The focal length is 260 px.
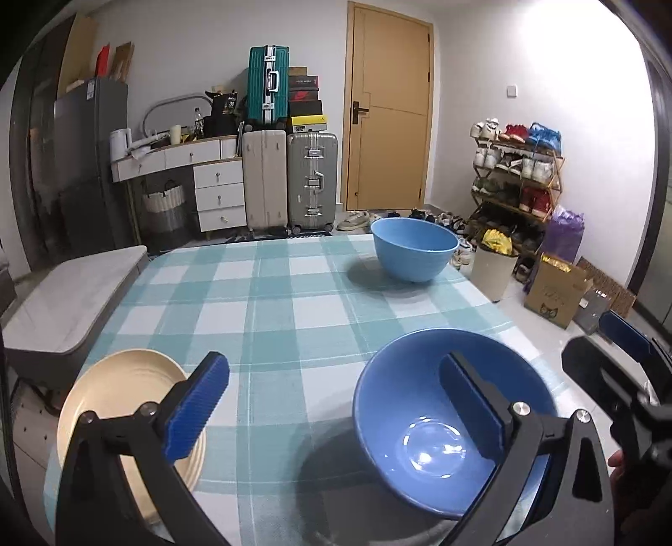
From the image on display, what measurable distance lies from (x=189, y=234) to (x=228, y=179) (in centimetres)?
53.4

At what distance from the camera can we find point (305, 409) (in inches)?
9.49

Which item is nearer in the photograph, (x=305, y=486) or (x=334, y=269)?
(x=305, y=486)

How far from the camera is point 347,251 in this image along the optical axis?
1.882 feet

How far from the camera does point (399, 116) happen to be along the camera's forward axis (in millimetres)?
2049

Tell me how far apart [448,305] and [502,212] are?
1660 millimetres

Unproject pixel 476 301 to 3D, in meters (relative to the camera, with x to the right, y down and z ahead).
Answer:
(0.259, 0.041, 0.413)

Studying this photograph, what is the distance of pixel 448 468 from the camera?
0.163 meters

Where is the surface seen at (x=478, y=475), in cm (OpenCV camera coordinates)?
(12.3, 16.6, 14.4)

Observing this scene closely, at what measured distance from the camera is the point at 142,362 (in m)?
0.219

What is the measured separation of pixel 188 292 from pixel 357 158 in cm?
215.1

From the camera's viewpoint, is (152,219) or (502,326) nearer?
(502,326)

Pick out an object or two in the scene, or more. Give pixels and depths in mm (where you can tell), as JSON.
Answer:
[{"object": "shoe rack", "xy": [516, 177]}, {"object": "door", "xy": [387, 109], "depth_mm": 1989}, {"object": "light blue bowl", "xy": [414, 248]}, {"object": "bin", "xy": [493, 269], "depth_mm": 1078}, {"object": "cream plate", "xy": [122, 403]}, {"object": "grey bench", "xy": [72, 290]}]

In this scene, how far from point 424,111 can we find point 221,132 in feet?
6.307

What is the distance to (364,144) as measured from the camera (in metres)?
2.127

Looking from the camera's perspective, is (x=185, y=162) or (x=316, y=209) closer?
(x=185, y=162)

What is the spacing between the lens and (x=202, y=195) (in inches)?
60.00

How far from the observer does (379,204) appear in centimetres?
248.6
